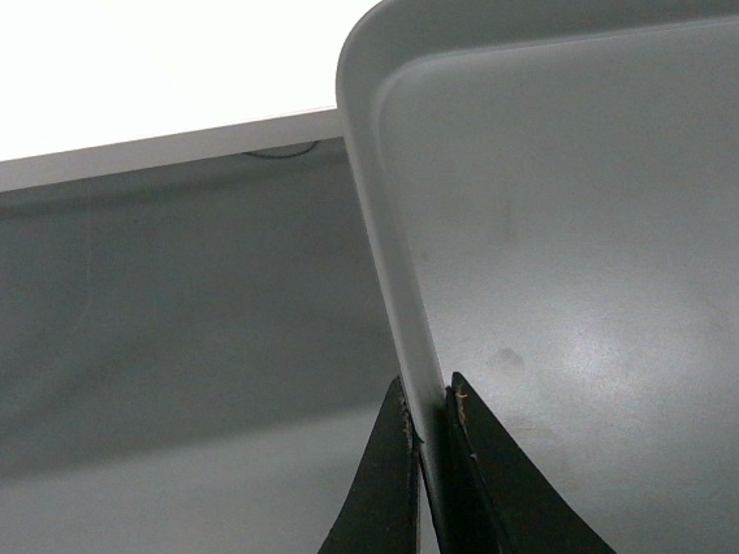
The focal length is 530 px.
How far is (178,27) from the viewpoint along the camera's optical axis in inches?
10.58

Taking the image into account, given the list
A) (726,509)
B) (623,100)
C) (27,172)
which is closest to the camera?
(726,509)

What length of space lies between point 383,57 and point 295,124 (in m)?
0.120

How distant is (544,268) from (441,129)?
0.043 m

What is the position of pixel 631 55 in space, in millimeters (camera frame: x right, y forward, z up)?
(72, 143, 62)

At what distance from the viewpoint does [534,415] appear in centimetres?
10.3

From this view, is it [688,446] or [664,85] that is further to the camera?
[664,85]

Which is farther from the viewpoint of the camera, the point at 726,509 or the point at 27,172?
the point at 27,172

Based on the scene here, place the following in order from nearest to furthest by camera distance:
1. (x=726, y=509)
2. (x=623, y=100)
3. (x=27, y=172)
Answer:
(x=726, y=509)
(x=623, y=100)
(x=27, y=172)

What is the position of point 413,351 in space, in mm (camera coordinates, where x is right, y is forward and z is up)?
(8, 97, -14)

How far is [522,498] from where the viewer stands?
68 mm

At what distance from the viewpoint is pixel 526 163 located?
127 millimetres

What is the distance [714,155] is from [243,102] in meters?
0.192

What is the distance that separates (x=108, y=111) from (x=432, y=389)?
0.730ft

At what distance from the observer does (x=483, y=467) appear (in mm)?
73

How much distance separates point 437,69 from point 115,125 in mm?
169

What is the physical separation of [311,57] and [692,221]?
0.197m

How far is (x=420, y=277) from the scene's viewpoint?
0.369ft

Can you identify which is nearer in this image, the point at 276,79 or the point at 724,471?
the point at 724,471

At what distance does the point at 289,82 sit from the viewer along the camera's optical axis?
250 millimetres

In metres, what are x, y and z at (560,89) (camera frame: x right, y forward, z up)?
(0.050, 0.137, 0.050)

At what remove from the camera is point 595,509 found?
94 mm

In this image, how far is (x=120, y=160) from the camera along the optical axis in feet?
0.805
